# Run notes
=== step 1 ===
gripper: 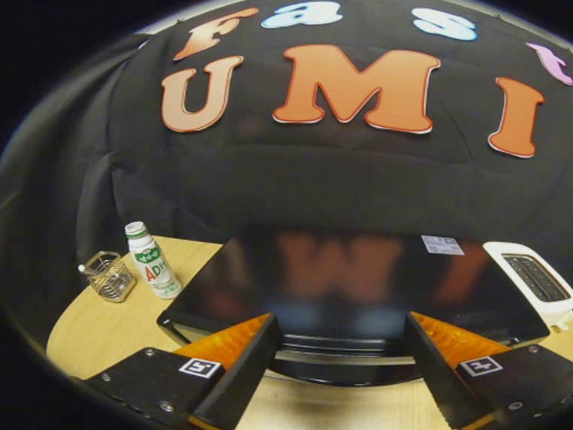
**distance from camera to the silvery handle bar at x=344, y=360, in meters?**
approx. 0.144 m

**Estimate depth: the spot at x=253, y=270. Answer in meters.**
approx. 0.252 m

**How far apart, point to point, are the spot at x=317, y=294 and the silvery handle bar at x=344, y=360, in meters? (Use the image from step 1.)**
approx. 0.075 m

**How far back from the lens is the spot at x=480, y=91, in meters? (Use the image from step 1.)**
approx. 0.423 m

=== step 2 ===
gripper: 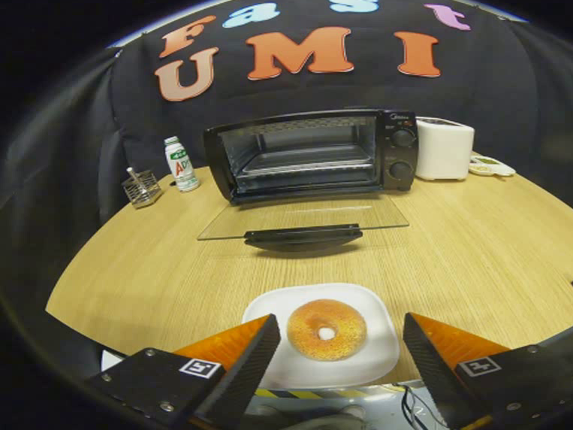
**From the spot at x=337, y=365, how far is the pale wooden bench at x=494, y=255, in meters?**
approx. 0.251 m

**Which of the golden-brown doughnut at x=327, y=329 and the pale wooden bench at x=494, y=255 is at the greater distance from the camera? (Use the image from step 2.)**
the pale wooden bench

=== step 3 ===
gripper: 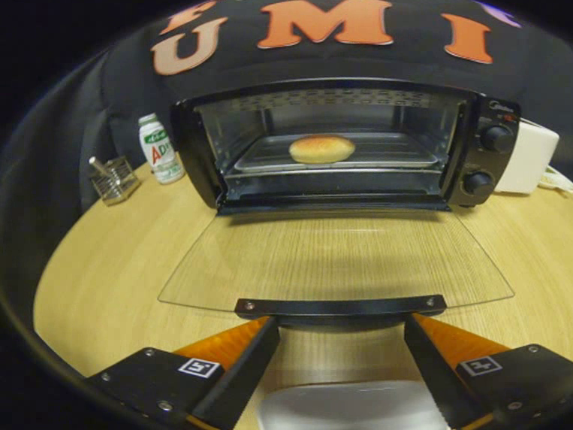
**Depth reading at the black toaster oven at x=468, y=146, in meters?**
approx. 0.182 m

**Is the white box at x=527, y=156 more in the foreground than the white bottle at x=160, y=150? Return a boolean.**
true

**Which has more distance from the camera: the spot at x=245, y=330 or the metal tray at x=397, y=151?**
the metal tray at x=397, y=151

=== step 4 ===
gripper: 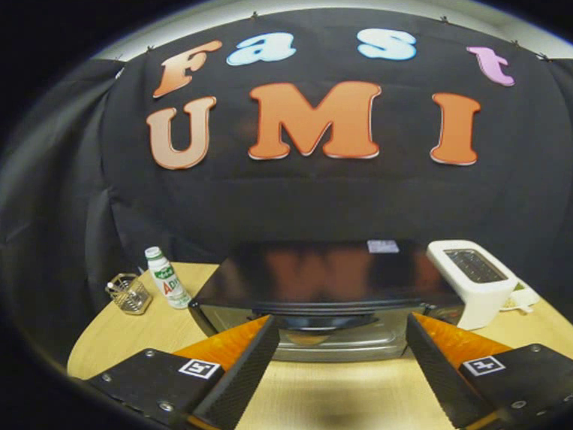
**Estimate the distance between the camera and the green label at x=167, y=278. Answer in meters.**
approx. 0.495 m

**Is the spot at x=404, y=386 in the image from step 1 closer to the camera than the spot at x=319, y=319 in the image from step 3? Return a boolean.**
false

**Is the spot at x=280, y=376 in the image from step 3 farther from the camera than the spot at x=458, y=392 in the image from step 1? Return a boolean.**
true

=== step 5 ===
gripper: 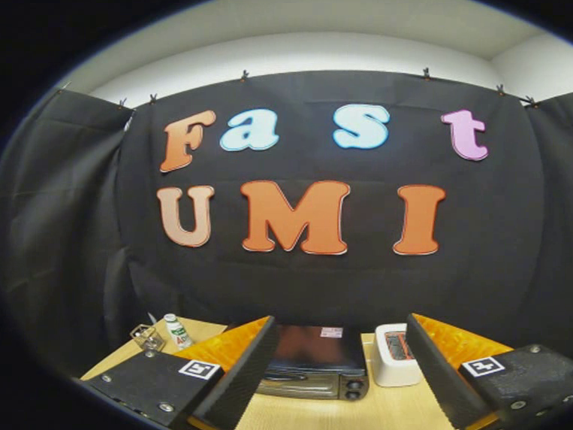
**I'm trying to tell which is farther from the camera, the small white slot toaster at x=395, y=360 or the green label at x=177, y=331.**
the green label

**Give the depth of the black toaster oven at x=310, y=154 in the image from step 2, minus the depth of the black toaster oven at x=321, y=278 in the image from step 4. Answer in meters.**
0.184 m

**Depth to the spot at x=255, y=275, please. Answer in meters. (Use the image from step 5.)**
approx. 0.932 m

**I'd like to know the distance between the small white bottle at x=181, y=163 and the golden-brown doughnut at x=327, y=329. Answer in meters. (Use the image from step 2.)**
approx. 0.594 m

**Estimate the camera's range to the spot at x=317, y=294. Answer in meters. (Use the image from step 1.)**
approx. 0.208 m

